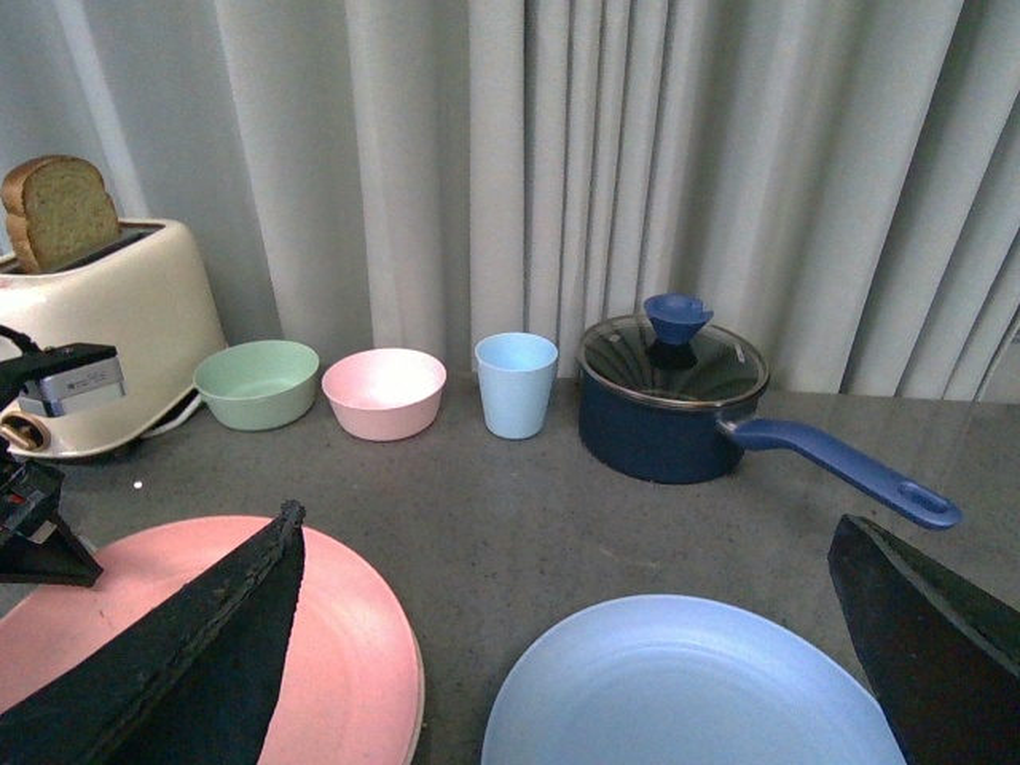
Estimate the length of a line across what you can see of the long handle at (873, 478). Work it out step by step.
Actual size ≈ 16.1 cm
Opposite edges: (744, 422), (961, 517)
Size in pixels = √((961 - 744)² + (517 - 422)²) = 237 px
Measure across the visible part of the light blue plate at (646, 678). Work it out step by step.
Actual size ≈ 19.2 cm
Opposite edges: (507, 679), (853, 679)
Size in pixels = 853 - 507 = 346 px
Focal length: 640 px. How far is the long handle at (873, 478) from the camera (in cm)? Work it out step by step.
Distance = focal length · actual size / size in pixels = 640 · 16.1 / 237 = 43.5 cm
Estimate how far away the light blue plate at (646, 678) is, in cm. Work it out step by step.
Distance = focal length · actual size / size in pixels = 640 · 19.2 / 346 = 35.5 cm
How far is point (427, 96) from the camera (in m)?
0.565
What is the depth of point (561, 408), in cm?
64.4
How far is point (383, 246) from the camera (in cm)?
61.5
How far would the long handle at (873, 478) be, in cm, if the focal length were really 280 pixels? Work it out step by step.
Distance = focal length · actual size / size in pixels = 280 · 16.1 / 237 = 19.0 cm
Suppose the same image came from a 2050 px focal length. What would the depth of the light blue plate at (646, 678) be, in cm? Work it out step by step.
Distance = focal length · actual size / size in pixels = 2050 · 19.2 / 346 = 113.8 cm
